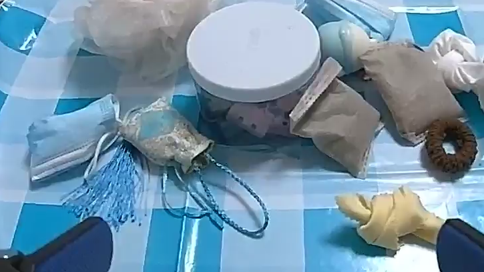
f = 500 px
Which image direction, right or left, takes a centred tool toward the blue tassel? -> left
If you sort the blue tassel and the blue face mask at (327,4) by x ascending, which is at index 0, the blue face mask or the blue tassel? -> the blue tassel
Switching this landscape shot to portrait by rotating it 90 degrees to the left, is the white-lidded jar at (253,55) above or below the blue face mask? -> below
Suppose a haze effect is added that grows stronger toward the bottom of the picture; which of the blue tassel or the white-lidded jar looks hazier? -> the blue tassel
